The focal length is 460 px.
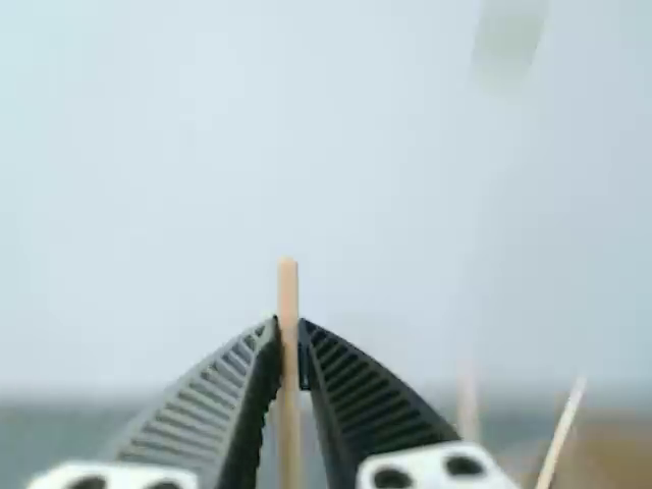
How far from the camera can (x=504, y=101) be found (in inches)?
16.32

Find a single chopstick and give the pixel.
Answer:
(288, 290)

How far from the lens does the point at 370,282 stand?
498 mm

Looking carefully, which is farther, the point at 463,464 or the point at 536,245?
the point at 536,245

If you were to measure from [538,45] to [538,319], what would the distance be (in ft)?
0.980

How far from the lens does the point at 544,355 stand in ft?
1.820

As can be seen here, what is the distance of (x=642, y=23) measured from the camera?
1.251 ft

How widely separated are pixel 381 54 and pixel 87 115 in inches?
10.17

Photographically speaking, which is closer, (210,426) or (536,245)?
(210,426)

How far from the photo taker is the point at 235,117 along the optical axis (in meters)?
0.409

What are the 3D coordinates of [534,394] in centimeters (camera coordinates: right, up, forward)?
(22.6, -15.9, 49.4)

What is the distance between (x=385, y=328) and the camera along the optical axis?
52.7 cm

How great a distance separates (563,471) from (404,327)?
19.9 centimetres

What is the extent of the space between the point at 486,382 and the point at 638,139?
0.286 meters

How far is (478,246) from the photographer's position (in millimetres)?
486

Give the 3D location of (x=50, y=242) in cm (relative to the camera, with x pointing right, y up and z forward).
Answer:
(-26.7, 0.3, 45.3)

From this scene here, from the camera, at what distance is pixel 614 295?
52.4 centimetres
